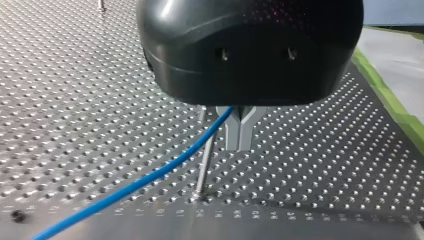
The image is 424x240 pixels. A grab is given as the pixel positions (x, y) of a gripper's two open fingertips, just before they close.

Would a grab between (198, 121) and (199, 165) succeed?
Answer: No

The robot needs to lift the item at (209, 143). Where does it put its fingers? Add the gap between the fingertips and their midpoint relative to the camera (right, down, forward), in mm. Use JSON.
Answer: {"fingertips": [[209, 118], [220, 170]], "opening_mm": 58, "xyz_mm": [-1, 10, 237]}

